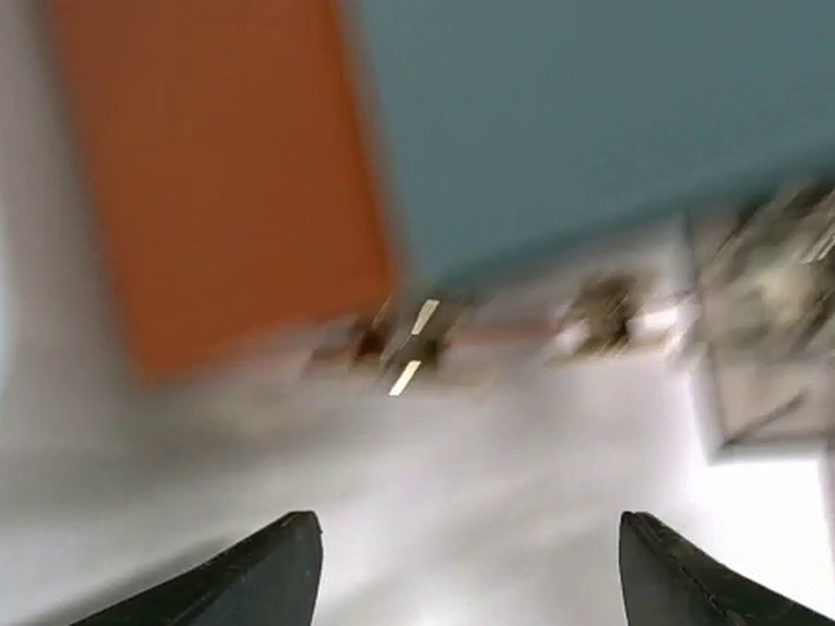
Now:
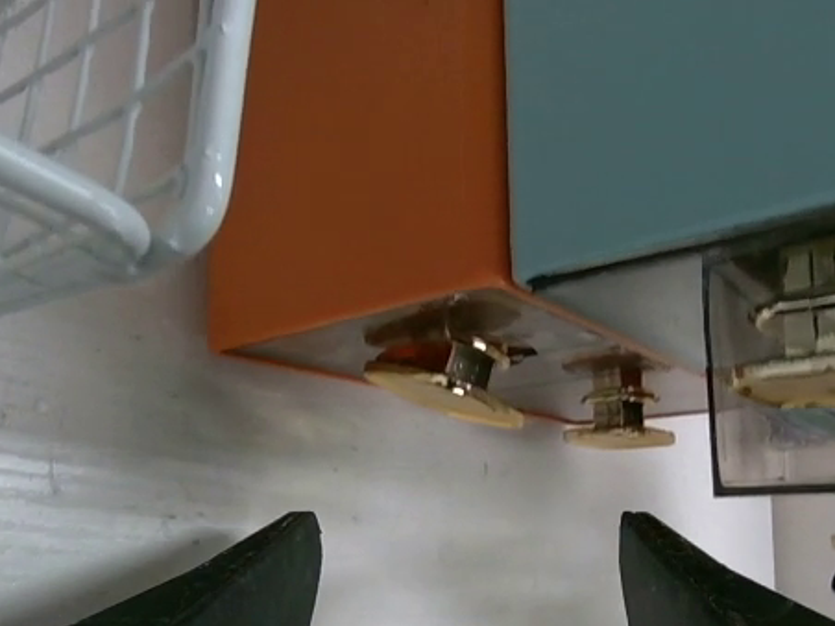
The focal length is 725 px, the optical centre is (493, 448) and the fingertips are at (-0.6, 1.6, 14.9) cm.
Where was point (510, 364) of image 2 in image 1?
[475, 310]
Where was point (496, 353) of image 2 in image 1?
[454, 309]
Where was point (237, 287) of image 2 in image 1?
[144, 298]
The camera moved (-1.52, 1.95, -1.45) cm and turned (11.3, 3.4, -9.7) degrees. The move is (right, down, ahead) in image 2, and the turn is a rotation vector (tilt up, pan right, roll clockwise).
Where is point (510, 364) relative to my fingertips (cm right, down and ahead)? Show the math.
Match in image 1: (475, 310)
Lens distortion: small
With the camera's turn undone = (475, 310) rotated by (-11.3, -3.4, 9.7) degrees = (444, 449)
Shift in y = 449 - 364 = 85 px
Pixels from centre = 449 - 448 = 1 px
Depth = (focal length × move down - pixels from centre × move ahead) / shift = (725 × 1.95 - 1 × (-1.45)) / 85 = (1413.75 - (-1.45)) / 85 = 1415.2 / 85 = 16.6 cm
Right of the camera = (x - centre x) × depth / focal length = (510 - 493) × 16.6 / 725 = 0.4 cm
Down from the camera = (y - centre y) × depth / focal length = (364 - 448) × 16.6 / 725 = -1.9 cm
Offset = (right, down, depth) - fingertips = (0.4, -1.9, 16.6) - (-0.6, 1.6, 14.9) = (1.0, -3.5, 1.7) cm
Is that point where the fingertips would close? no
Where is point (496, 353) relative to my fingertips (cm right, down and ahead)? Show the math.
Match in image 1: (454, 309)
Lens distortion: small
With the camera's turn undone = (454, 309) rotated by (-11.3, -3.4, 9.7) degrees = (424, 445)
Shift in y = 445 - 353 = 92 px
Pixels from centre = 445 - 448 = -3 px
Depth = (focal length × move down - pixels from centre × move ahead) / shift = (725 × 1.95 - (-3) × (-1.45)) / 92 = (1413.75 - 4.35) / 92 = 1409.4 / 92 = 15.3 cm
Right of the camera = (x - centre x) × depth / focal length = (496 - 493) × 15.3 / 725 = 0.1 cm
Down from the camera = (y - centre y) × depth / focal length = (353 - 448) × 15.3 / 725 = -2.0 cm
Offset = (right, down, depth) - fingertips = (0.1, -2.0, 15.3) - (-0.6, 1.6, 14.9) = (0.7, -3.6, 0.4) cm
Is that point where the fingertips would close? no
